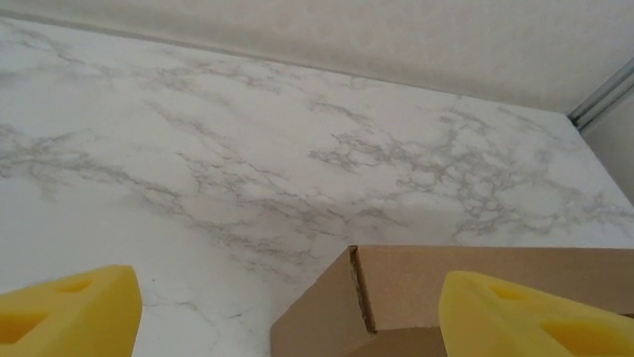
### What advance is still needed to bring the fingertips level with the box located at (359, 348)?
3.5 inches

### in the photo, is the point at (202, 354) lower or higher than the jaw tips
Lower

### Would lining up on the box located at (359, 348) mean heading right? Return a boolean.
True

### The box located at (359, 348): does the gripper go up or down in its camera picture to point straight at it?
Down

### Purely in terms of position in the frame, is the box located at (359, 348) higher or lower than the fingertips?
Lower

